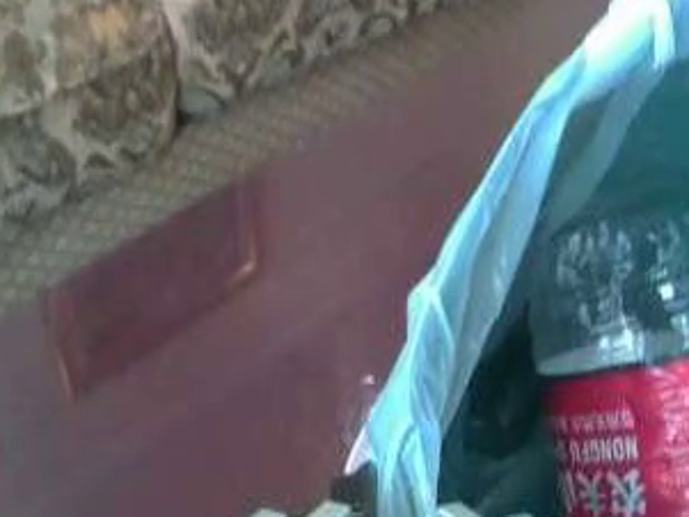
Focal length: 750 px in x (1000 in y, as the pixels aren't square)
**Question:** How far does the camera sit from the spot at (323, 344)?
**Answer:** 62.5 centimeters.

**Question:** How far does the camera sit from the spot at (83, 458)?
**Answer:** 55.4 centimeters.

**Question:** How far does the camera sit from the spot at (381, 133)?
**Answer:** 79.7 centimeters.

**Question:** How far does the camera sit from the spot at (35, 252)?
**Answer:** 103.4 centimeters.

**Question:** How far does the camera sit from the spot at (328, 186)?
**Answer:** 74.6 centimeters.

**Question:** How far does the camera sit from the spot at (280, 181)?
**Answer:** 74.3 centimeters.

